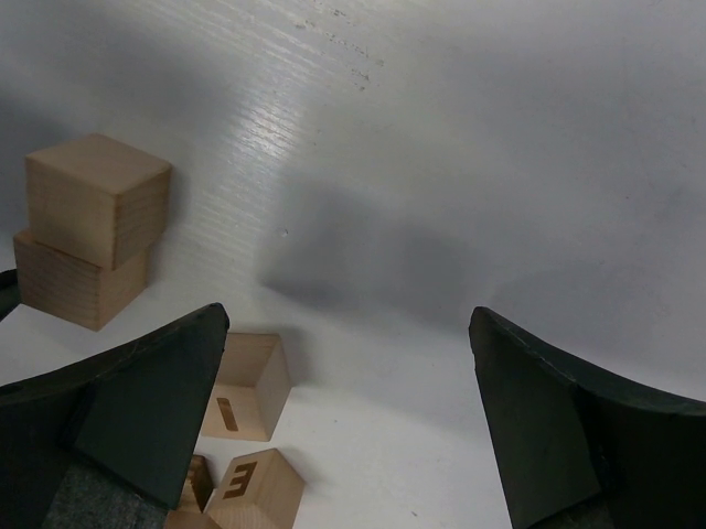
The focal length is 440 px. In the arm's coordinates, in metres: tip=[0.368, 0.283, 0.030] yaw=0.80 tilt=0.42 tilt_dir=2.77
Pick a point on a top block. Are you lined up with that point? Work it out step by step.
Top block: at (96, 190)
Spot straight below the gripper: (355, 292)
Error right in the picture ≈ -0.070 m
Error up in the picture ≈ 0.046 m
Picture right, in the arm's axes = (cos(yaw), sin(yaw)) = (cos(0.80), sin(0.80)) = (0.697, 0.717)
Picture up, in the arm's axes = (-sin(yaw), cos(yaw)) = (-0.717, 0.697)
Move = error right * picture right + error up * picture up = -0.070 * (0.697, 0.717) + 0.046 * (-0.717, 0.697) = (-0.082, -0.018) m
New position = tip + move = (0.368, 0.283) + (-0.082, -0.018) = (0.286, 0.265) m
Distance to move = sqrt((-0.082)^2 + (-0.018)^2) = 0.084 m
Lined up (within 0.02 m)? 0.084 >= 0.02, so no
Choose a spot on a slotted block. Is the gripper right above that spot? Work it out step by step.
Slotted block: at (250, 388)
Spot straight below the gripper: (355, 292)
Error right in the picture ≈ -0.033 m
Error up in the picture ≈ -0.026 m
Picture right, in the arm's axes = (cos(yaw), sin(yaw)) = (cos(0.80), sin(0.80)) = (0.697, 0.717)
Picture up, in the arm's axes = (-sin(yaw), cos(yaw)) = (-0.717, 0.697)
Move = error right * picture right + error up * picture up = -0.033 * (0.697, 0.717) + (-0.026) * (-0.717, 0.697) = (-0.004, -0.042) m
New position = tip + move = (0.368, 0.283) + (-0.004, -0.042) = (0.364, 0.241) m
Distance to move = sqrt((-0.004)^2 + (-0.042)^2) = 0.042 m
Lined up (within 0.02 m)? 0.042 >= 0.02, so no
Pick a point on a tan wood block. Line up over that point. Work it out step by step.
Tan wood block: at (82, 292)
Spot straight below the gripper: (355, 292)
Error right in the picture ≈ -0.088 m
Error up in the picture ≈ 0.009 m
Picture right, in the arm's axes = (cos(yaw), sin(yaw)) = (cos(0.80), sin(0.80)) = (0.697, 0.717)
Picture up, in the arm's axes = (-sin(yaw), cos(yaw)) = (-0.717, 0.697)
Move = error right * picture right + error up * picture up = -0.088 * (0.697, 0.717) + 0.009 * (-0.717, 0.697) = (-0.068, -0.057) m
New position = tip + move = (0.368, 0.283) + (-0.068, -0.057) = (0.300, 0.226) m
Distance to move = sqrt((-0.068)^2 + (-0.057)^2) = 0.089 m
Lined up before moving (within 0.02 m)? 0.089 >= 0.02, so no
